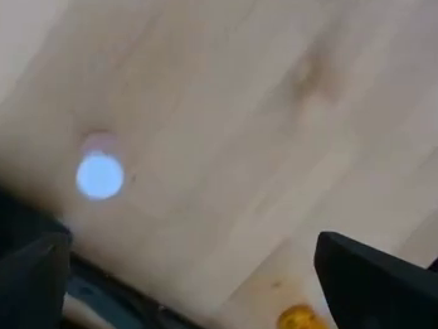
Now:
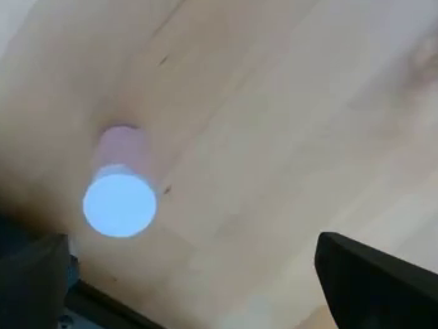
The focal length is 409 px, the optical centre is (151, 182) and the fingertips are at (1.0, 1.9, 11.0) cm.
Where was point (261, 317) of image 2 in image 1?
[215, 276]
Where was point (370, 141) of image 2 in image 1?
[273, 137]
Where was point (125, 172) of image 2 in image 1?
[102, 164]
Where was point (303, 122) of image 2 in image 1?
[225, 126]
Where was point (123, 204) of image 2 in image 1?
[102, 189]
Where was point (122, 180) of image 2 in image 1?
[101, 171]
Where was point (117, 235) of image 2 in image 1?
[99, 212]
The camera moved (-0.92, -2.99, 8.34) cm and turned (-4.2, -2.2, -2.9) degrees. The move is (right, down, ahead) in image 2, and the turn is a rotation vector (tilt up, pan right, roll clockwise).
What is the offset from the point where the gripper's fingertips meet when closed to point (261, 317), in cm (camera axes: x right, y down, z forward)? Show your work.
In image 1: (215, 276)
Lens distortion: small
Corrected for the turn = (215, 276) rotated by (4.2, 2.2, 2.9) degrees = (226, 249)
Parallax in y = 249 - 317 = -68 px
Pixels from centre = 249 - 182 = 67 px
Depth = (focal length · move down - pixels from centre · move ahead) / parallax = (409 · (-2.99) - 67 · 8.34) / (-68) = (-1222.91 - 558.78) / (-68) = -1781.69 / (-68) = 26.2 cm
Right of the camera = (x - centre x) · depth / focal length = (261 - 151) · 26.2 / 409 = 7.0 cm
Down from the camera = (y - centre y) · depth / focal length = (317 - 182) · 26.2 / 409 = 8.6 cm
Offset = (right, down, depth) - fingertips = (7.0, 8.6, 26.2) - (1.0, 1.9, 11.0) = (6.0, 6.7, 15.2) cm
Is that point where the fingertips would close? no
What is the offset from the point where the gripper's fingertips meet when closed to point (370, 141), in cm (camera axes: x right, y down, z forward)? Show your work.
In image 1: (273, 137)
Lens distortion: small
Corrected for the turn = (273, 137) rotated by (4.2, 2.2, 2.9) degrees = (295, 112)
Parallax in x = 295 - 370 = -75 px
Pixels from centre = 295 - 151 = 144 px
Depth = (focal length · move right - pixels from centre · move ahead) / parallax = (409 · (-0.92) - 144 · 8.34) / (-75) = (-376.28 - 1200.96) / (-75) = -1577.24 / (-75) = 21.0 cm
Right of the camera = (x - centre x) · depth / focal length = (370 - 151) · 21.0 / 409 = 11.2 cm
Down from the camera = (y - centre y) · depth / focal length = (141 - 182) · 21.0 / 409 = -2.1 cm
Offset = (right, down, depth) - fingertips = (11.2, -2.1, 21.0) - (1.0, 1.9, 11.0) = (10.2, -4.0, 10.0) cm
Is that point where the fingertips would close? no
